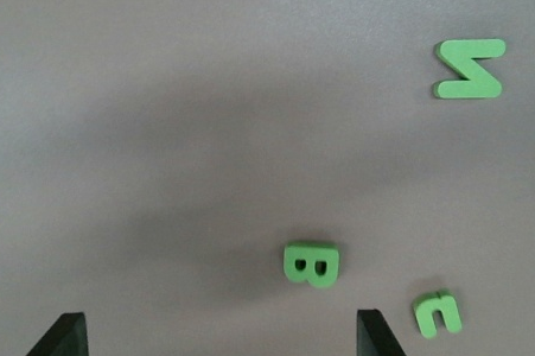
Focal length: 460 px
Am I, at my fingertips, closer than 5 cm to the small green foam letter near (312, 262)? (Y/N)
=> N
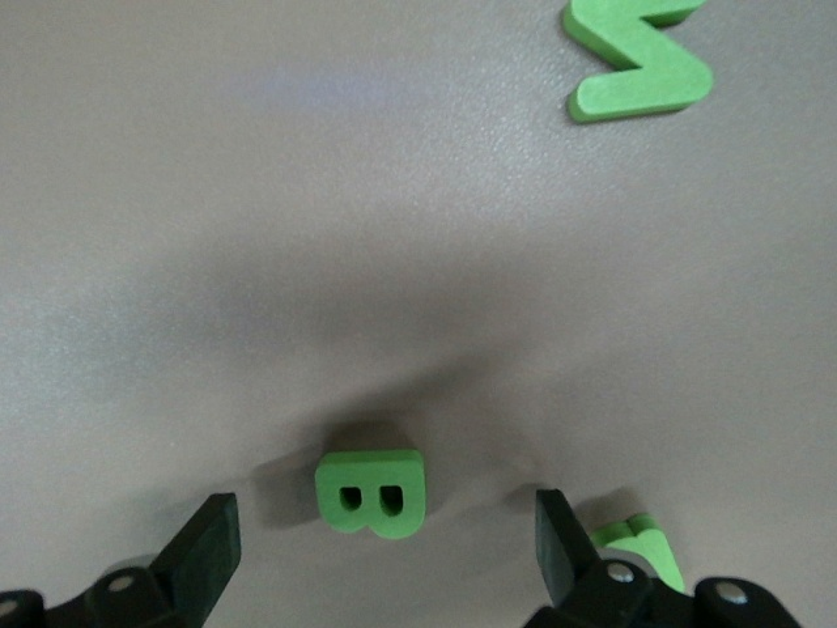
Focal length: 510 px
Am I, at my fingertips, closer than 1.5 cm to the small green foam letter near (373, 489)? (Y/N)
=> N
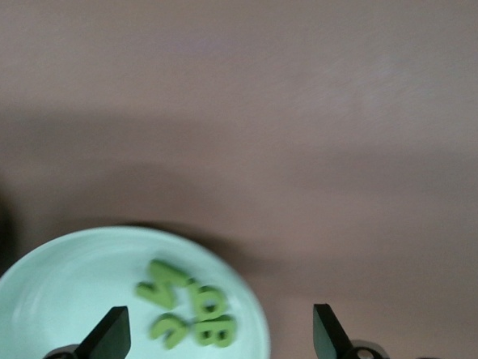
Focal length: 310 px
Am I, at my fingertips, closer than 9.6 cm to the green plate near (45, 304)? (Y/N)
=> N
